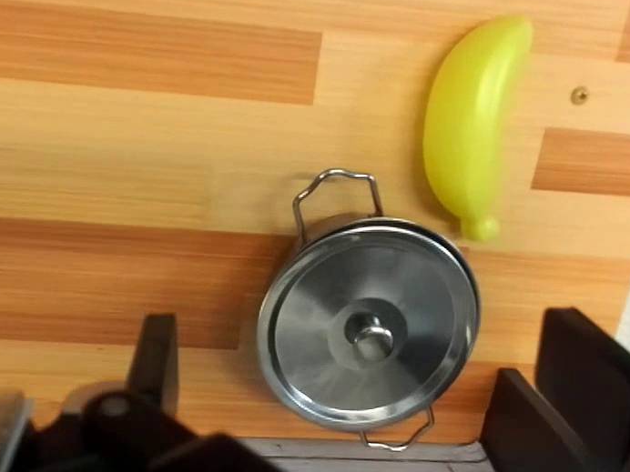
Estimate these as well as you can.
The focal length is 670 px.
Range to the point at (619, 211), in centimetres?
It's 35.1 cm away.
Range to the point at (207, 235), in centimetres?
It's 31.2 cm away.
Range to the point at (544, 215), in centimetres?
It's 34.3 cm away.
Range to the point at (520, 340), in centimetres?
It's 36.4 cm away.
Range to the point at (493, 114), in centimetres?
It's 28.5 cm away.
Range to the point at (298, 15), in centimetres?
It's 29.0 cm away.
